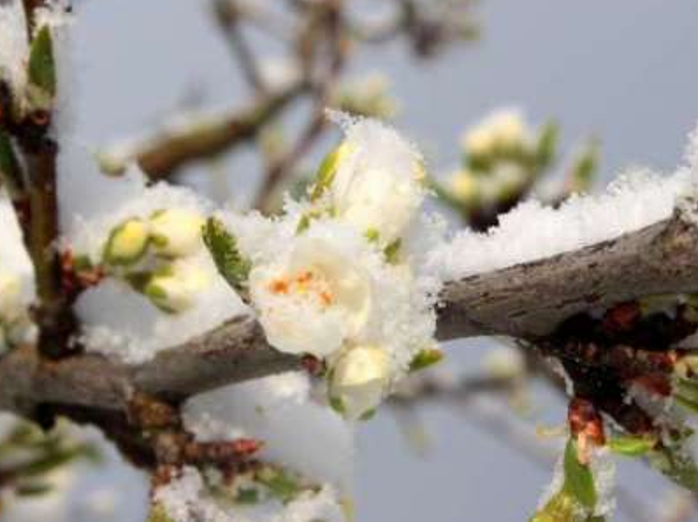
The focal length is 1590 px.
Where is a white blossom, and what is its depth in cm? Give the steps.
Pixel: (375, 180)
Endpoints: (357, 120), (391, 241)
Apparent size = √((391 - 357)² + (241 - 120)²) = 126 px
Real size ≈ 1.3 cm
Depth = focal length · real size / apparent size = 1590 · 1.3 / 126 = 16.4 cm
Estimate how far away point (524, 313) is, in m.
0.16
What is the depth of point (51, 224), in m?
0.19
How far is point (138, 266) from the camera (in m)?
0.20
